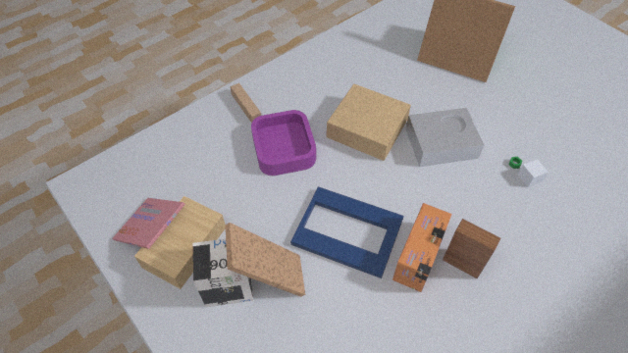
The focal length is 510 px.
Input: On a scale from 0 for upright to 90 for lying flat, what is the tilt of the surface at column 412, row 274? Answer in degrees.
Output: 1
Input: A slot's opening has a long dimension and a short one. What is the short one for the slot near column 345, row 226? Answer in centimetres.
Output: 4.5
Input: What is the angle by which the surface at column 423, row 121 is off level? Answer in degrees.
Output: 0
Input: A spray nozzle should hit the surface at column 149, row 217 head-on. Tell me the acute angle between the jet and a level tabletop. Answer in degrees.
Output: 60
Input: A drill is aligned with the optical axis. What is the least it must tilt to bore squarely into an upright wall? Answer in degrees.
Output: 55
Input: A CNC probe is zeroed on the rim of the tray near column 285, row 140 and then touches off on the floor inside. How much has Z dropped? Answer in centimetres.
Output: 2.0
